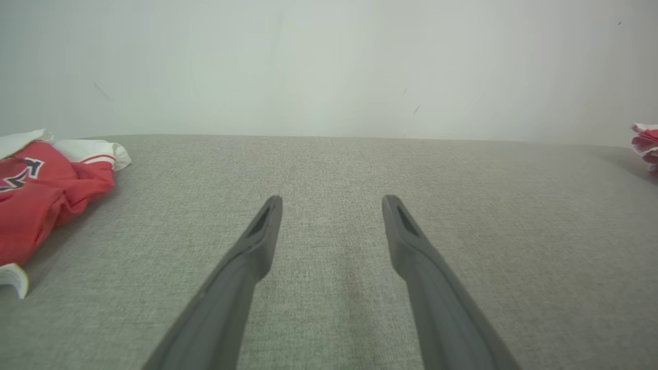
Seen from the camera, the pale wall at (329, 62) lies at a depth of 43.9 cm.
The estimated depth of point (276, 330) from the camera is 12.6 cm.
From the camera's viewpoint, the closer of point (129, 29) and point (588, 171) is point (588, 171).
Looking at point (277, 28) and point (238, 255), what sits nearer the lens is point (238, 255).
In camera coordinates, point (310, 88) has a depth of 45.9 cm.
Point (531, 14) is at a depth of 42.4 cm.
